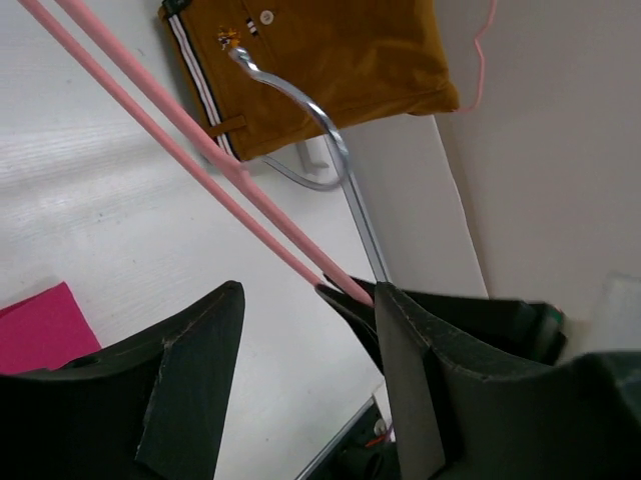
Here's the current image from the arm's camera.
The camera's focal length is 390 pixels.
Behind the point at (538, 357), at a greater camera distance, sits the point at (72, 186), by twenty-two centimetres.
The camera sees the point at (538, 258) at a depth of sixty-five centimetres.
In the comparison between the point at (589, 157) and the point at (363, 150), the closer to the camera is the point at (589, 157).
